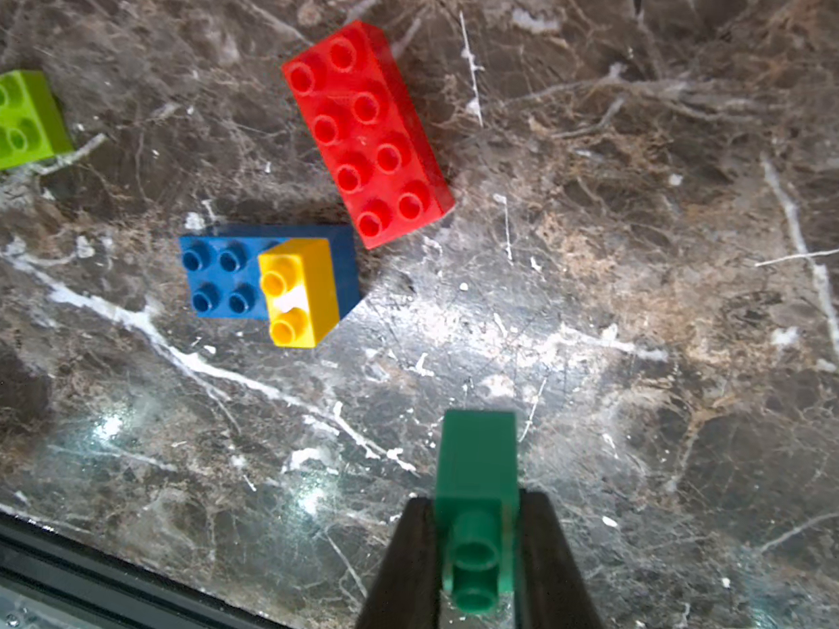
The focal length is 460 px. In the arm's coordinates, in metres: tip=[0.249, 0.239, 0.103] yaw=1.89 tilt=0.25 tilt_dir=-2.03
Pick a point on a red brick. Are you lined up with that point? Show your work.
Red brick: pixel (368, 133)
Going straight down, the gripper lands at: (479, 519)
Offset right in the image ≈ -0.053 m
Offset up in the image ≈ 0.070 m
Image right, in the arm's axes = (cos(yaw), sin(yaw)) = (cos(1.89), sin(1.89)) = (-0.314, 0.949)
Image up, in the arm's axes = (-sin(yaw), cos(yaw)) = (-0.949, -0.314)
Move = offset right · image right + offset up · image up = -0.053 · (-0.314, 0.949) + 0.070 · (-0.949, -0.314) = (-0.050, -0.072) m
New position = tip + move = (0.249, 0.239) + (-0.050, -0.072) = (0.199, 0.167) m
Distance to move = √((-0.050)² + (-0.072)²) = 0.088 m
Lined up (within 0.02 m)? 0.088 ≥ 0.02, so no
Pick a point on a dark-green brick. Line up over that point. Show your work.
Dark-green brick: pixel (477, 460)
Going straight down, the gripper lands at: (479, 519)
Offset right in the image ≈ 0.000 m
Offset up in the image ≈ 0.015 m
Image right, in the arm's axes = (cos(yaw), sin(yaw)) = (cos(1.89), sin(1.89)) = (-0.314, 0.949)
Image up, in the arm's axes = (-sin(yaw), cos(yaw)) = (-0.949, -0.314)
Move = offset right · image right + offset up · image up = 0.000 · (-0.314, 0.949) + 0.015 · (-0.949, -0.314) = (-0.014, -0.005) m
New position = tip + move = (0.249, 0.239) + (-0.014, -0.005) = (0.235, 0.234) m
Distance to move = √((-0.014)² + (-0.005)²) = 0.015 m
Lined up before moving (within 0.02 m)? 0.015 < 0.02, so yes
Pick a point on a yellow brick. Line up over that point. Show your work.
Yellow brick: pixel (298, 291)
Going straight down, the gripper lands at: (479, 519)
Offset right in the image ≈ -0.072 m
Offset up in the image ≈ 0.023 m
Image right, in the arm's axes = (cos(yaw), sin(yaw)) = (cos(1.89), sin(1.89)) = (-0.314, 0.949)
Image up, in the arm's axes = (-sin(yaw), cos(yaw)) = (-0.949, -0.314)
Move = offset right · image right + offset up · image up = -0.072 · (-0.314, 0.949) + 0.023 · (-0.949, -0.314) = (0.001, -0.076) m
New position = tip + move = (0.249, 0.239) + (0.001, -0.076) = (0.250, 0.163) m
Distance to move = √(0.001² + (-0.076)²) = 0.076 m
Lined up before moving (within 0.02 m)? 0.076 ≥ 0.02, so no
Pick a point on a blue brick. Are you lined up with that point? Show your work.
Blue brick: pixel (223, 281)
Going straight down, the gripper lands at: (479, 519)
Offset right in the image ≈ -0.117 m
Offset up in the image ≈ 0.016 m
Image right, in the arm's axes = (cos(yaw), sin(yaw)) = (cos(1.89), sin(1.89)) = (-0.314, 0.949)
Image up, in the arm's axes = (-sin(yaw), cos(yaw)) = (-0.949, -0.314)
Move = offset right · image right + offset up · image up = -0.117 · (-0.314, 0.949) + 0.016 · (-0.949, -0.314) = (0.022, -0.116) m
New position = tip + move = (0.249, 0.239) + (0.022, -0.116) = (0.271, 0.123) m
Distance to move = √(0.022² + (-0.116)²) = 0.118 m
Lined up (within 0.02 m)? 0.118 ≥ 0.02, so no
